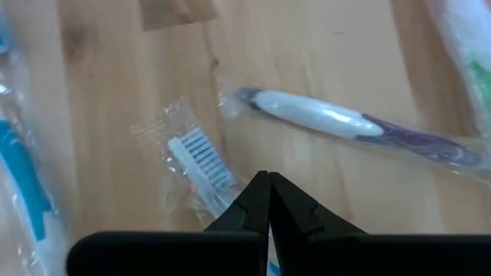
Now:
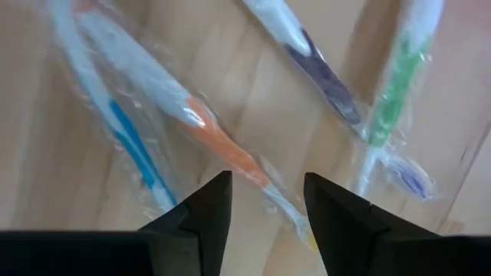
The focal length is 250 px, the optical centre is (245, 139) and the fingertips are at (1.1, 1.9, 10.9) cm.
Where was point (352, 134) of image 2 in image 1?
[479, 177]
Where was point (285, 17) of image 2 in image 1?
[342, 116]
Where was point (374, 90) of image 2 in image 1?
[474, 124]
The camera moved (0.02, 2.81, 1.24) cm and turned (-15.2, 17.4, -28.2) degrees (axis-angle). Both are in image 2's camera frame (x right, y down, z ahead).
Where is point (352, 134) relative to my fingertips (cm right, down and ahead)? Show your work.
Match in image 1: (479, 177)
Lens distortion: small
Without the rotation = (479, 177) rotated by (15.2, -17.4, 28.2) degrees = (341, 179)
Disparity in y = 179 - 134 = 45 px
Pixels from centre = 179 - 139 = 40 px
Depth = (focal length * move down - pixels from centre * move ahead) / disparity = (250 * 2.81 - 40 * 1.24) / 45 = (702.5 - 49.6) / 45 = 652.9 / 45 = 14.5 cm
Right of the camera = (x - centre x) * depth / focal length = (352 - 245) * 14.5 / 250 = 6.2 cm
Down from the camera = (y - centre y) * depth / focal length = (134 - 139) * 14.5 / 250 = -0.3 cm
From the fingertips = (right, down, depth) - fingertips = (6.2, -0.3, 14.5) - (1.1, 1.9, 10.9) = (5.1, -2.2, 3.6) cm
Between the fingers? no
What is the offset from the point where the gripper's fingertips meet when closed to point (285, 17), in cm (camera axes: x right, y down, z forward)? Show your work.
Match in image 1: (342, 116)
Lens distortion: small
Without the rotation = (342, 116) rotated by (15.2, -17.4, 28.2) degrees = (281, 83)
Disparity in y = 83 - 17 = 66 px
Pixels from centre = 83 - 139 = -56 px
Depth = (focal length * move down - pixels from centre * move ahead) / disparity = (250 * 2.81 - (-56) * 1.24) / 66 = (702.5 - (-69.44)) / 66 = 771.94 / 66 = 11.7 cm
Right of the camera = (x - centre x) * depth / focal length = (285 - 245) * 11.7 / 250 = 1.9 cm
Down from the camera = (y - centre y) * depth / focal length = (17 - 139) * 11.7 / 250 = -5.7 cm
From the fingertips = (right, down, depth) - fingertips = (1.9, -5.7, 11.7) - (1.1, 1.9, 10.9) = (0.8, -7.6, 0.8) cm
Between the fingers? no
